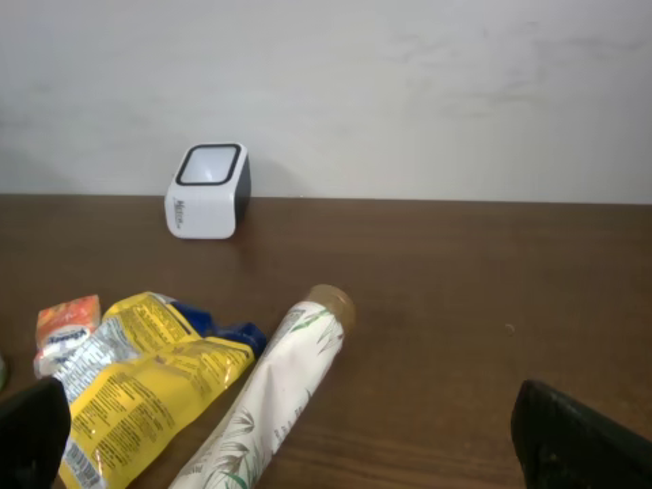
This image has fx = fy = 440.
The axial distance from the jaws to the yellow packet @ (x=147, y=394) is 15.3 cm.
The white tube @ (x=228, y=462) is located 14.8 cm from the end effector's fingertips.
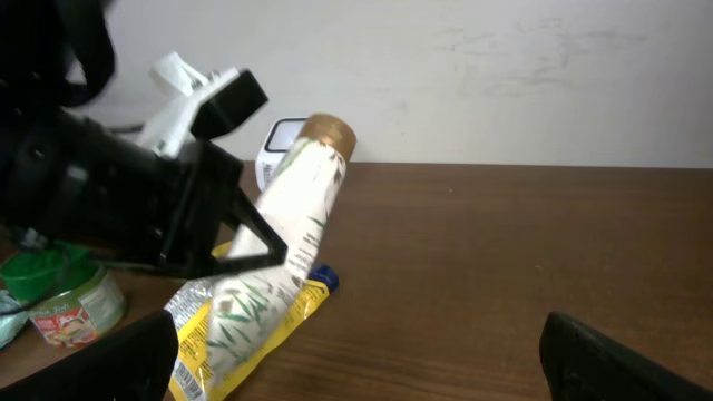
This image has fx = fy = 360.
The axial distance from the jaws to the green lid @ (x=30, y=271) is 16.5 cm.
